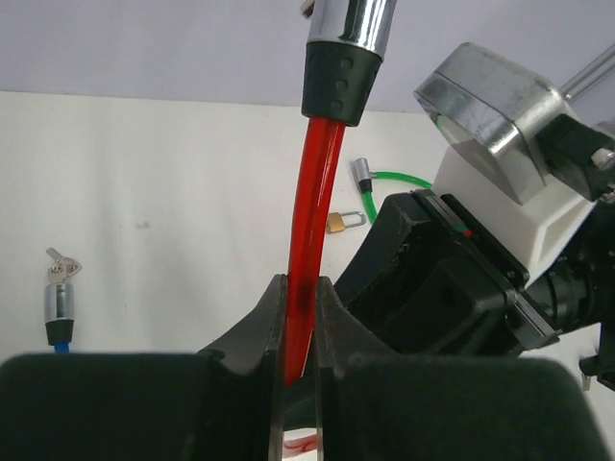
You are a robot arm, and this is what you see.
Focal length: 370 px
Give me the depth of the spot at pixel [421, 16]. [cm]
Approximately 52.8 cm

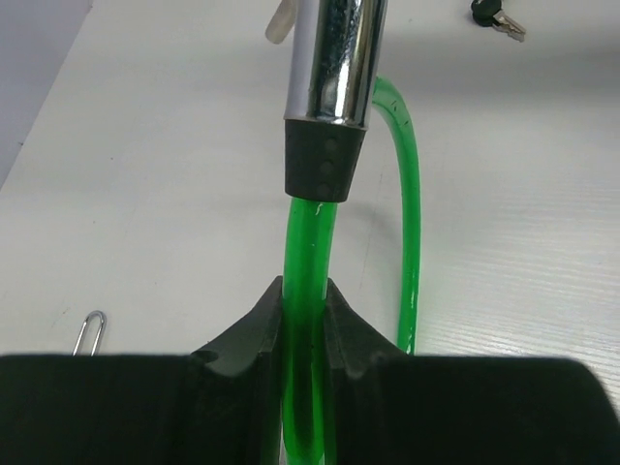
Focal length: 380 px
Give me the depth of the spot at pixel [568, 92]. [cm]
Approximately 29.4 cm

